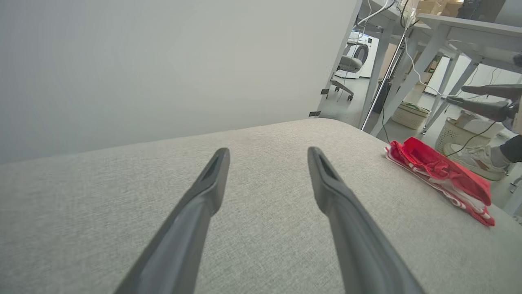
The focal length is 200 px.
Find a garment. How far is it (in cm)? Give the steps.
Pixel: (444, 175)
Opposite edges: (437, 190), (455, 162)
Size in pixels = √((455 - 437)² + (190 - 162)²) = 33 px
True size ≈ 5.4 cm
Depth = focal length · true size / size in pixels = 200 · 5.4 / 33 = 32.7 cm
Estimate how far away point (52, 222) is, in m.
0.157
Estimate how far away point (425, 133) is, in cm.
183.3
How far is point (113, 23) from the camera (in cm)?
35.8
